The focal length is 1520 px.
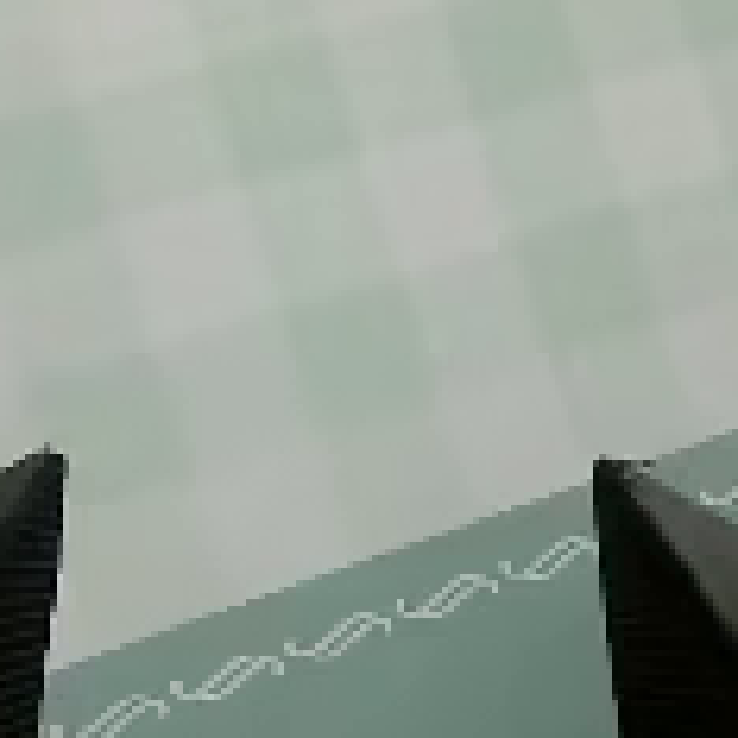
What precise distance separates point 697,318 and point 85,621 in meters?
0.21

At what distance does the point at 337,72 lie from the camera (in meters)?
0.46

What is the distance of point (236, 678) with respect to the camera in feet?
1.44

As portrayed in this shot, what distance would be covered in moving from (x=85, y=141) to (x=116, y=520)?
0.11 meters

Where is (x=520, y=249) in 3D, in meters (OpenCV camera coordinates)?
(0.047, -0.037, 0.471)

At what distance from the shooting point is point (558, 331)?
47.2 centimetres

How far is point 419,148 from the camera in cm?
46.6

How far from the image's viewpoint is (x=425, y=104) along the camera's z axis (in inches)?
18.40

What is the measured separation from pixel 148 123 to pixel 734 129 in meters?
0.19

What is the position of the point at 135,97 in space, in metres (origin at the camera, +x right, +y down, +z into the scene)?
(-0.069, -0.081, 0.445)

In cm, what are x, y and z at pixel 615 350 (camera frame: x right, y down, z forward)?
(7.7, -0.6, 47.6)

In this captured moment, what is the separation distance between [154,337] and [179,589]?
0.07 m

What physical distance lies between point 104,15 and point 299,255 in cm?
9.2

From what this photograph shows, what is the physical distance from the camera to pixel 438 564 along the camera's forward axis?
45.6cm

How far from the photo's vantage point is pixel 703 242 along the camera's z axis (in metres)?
0.49

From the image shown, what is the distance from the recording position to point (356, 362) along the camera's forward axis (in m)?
0.46

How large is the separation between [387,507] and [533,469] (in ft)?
0.15

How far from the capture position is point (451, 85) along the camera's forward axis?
18.50 inches
